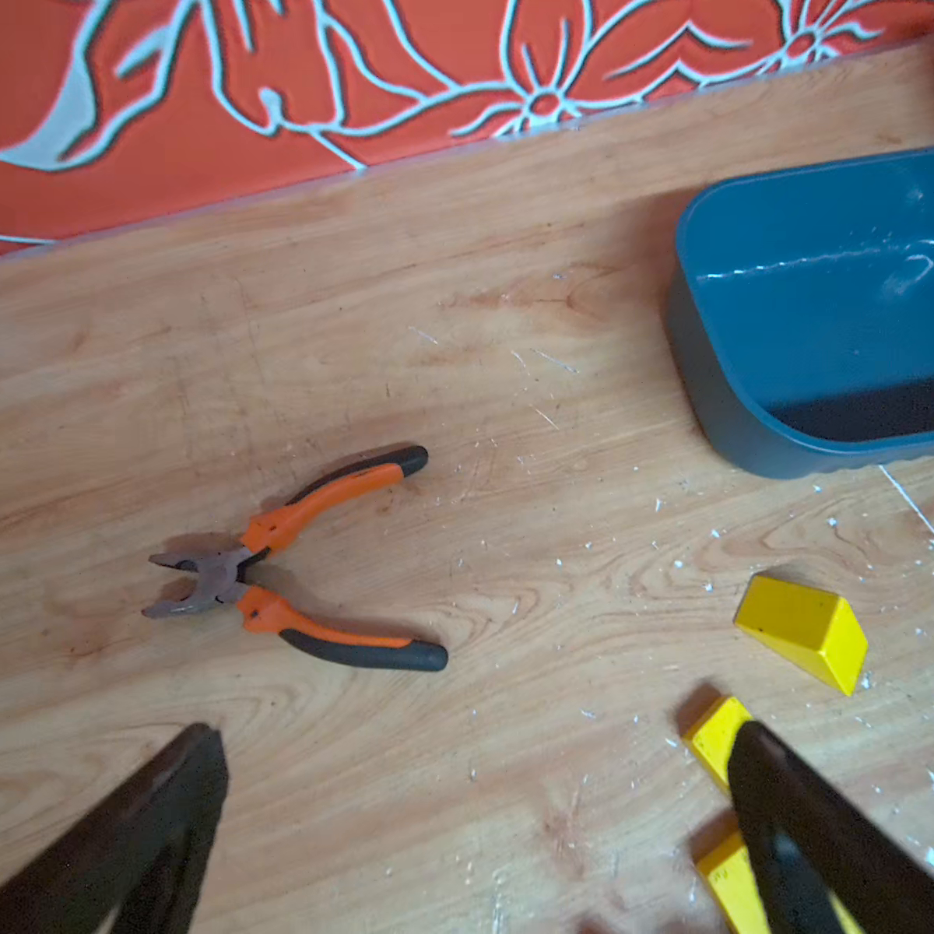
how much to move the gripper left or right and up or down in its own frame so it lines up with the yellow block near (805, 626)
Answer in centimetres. Right: 16 cm, down: 9 cm.
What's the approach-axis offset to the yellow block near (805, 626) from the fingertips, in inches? 5 in.
